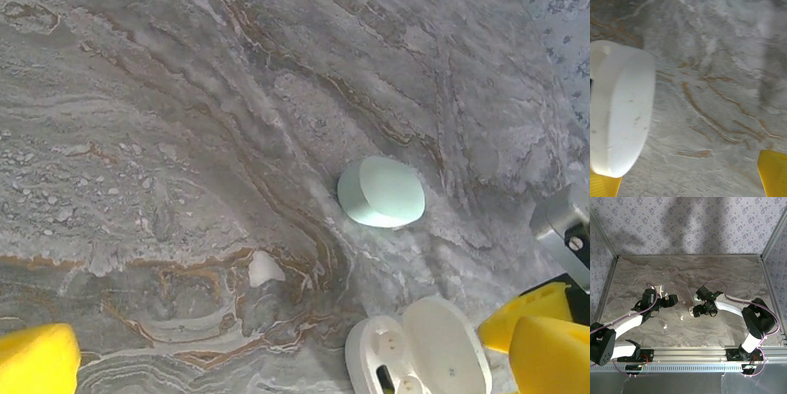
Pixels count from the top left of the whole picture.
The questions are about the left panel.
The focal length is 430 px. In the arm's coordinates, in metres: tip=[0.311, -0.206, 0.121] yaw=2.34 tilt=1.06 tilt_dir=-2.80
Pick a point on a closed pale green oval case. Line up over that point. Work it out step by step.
Closed pale green oval case: at (381, 192)
Going straight down, the gripper lands at: (133, 368)
Gap right in the picture ≈ 0.121 m
Gap up in the picture ≈ 0.100 m
Picture right, in the arm's axes = (cos(yaw), sin(yaw)) = (cos(2.34), sin(2.34)) = (-0.696, 0.718)
Picture up, in the arm's axes = (-sin(yaw), cos(yaw)) = (-0.718, -0.696)
Move = gap right × picture right + gap up × picture up = 0.121 × (-0.696, 0.718) + 0.100 × (-0.718, -0.696) = (-0.156, 0.017) m
Target = tip + move = (0.311, -0.206) + (-0.156, 0.017) = (0.155, -0.189) m
Length of the move = √((-0.156)² + 0.017²) = 0.157 m
Lined up before moving (within 0.02 m)? 0.157 ≥ 0.02, so no
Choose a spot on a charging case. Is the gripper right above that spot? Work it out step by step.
Charging case: at (418, 363)
Going straight down, the gripper lands at: (133, 368)
Gap right in the picture ≈ 0.143 m
Gap up in the picture ≈ 0.007 m
Picture right, in the arm's axes = (cos(yaw), sin(yaw)) = (cos(2.34), sin(2.34)) = (-0.696, 0.718)
Picture up, in the arm's axes = (-sin(yaw), cos(yaw)) = (-0.718, -0.696)
Move = gap right × picture right + gap up × picture up = 0.143 × (-0.696, 0.718) + 0.007 × (-0.718, -0.696) = (-0.105, 0.098) m
Target = tip + move = (0.311, -0.206) + (-0.105, 0.098) = (0.206, -0.108) m
Length of the move = √((-0.105)² + 0.098²) = 0.144 m
Lined up (within 0.02 m)? 0.144 ≥ 0.02, so no
